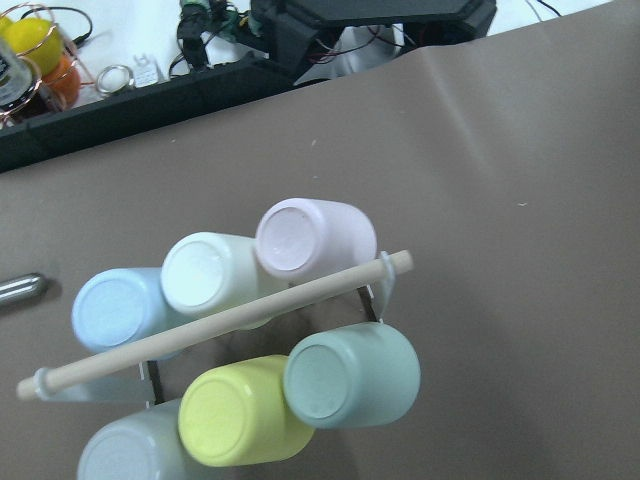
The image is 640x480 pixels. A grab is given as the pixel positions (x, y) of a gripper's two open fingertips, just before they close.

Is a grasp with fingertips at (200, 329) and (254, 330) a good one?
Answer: No

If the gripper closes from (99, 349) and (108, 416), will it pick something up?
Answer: No

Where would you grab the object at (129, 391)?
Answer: [[222, 304], [232, 357]]

